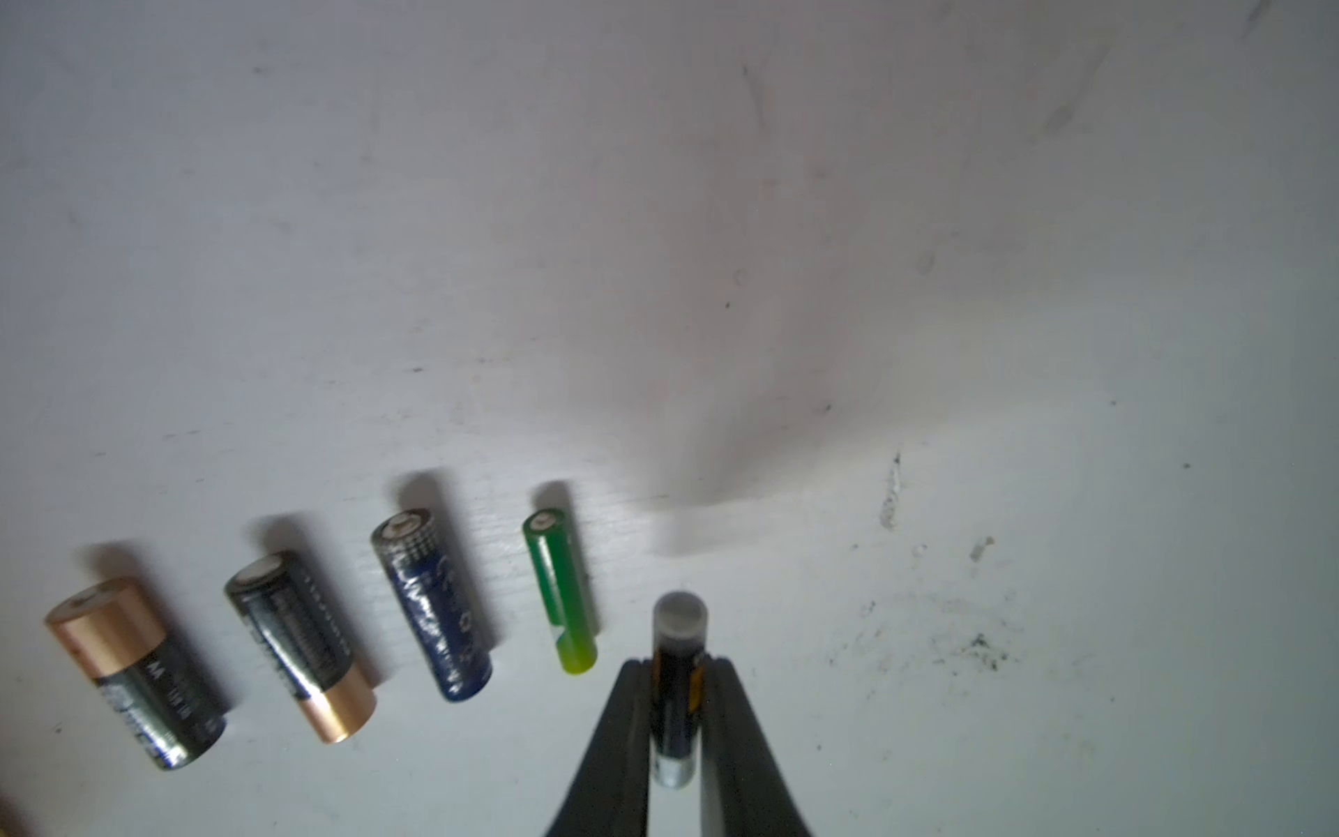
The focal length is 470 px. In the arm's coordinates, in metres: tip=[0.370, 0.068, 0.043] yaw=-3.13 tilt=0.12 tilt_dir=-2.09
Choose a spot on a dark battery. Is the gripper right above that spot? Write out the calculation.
Dark battery: at (677, 681)
Where the gripper would land: (670, 683)
Offset right in the picture: about 0.000 m
Offset up in the picture: about 0.009 m
Picture right, in the arm's axes = (cos(yaw), sin(yaw)) = (cos(-3.13), sin(-3.13)) = (-1.000, -0.012)
Picture up, in the arm's axes = (-sin(yaw), cos(yaw)) = (0.012, -1.000)
Move = offset right * picture right + offset up * picture up = 0.000 * (-1.000, -0.012) + 0.009 * (0.012, -1.000) = (0.000, -0.009) m
Target = tip + move = (0.370, 0.068) + (0.000, -0.009) = (0.370, 0.059) m
Distance to move = sqrt(0.000^2 + (-0.009)^2) = 0.009 m
Lined up (within 0.02 m)? 0.009 < 0.02, so yes
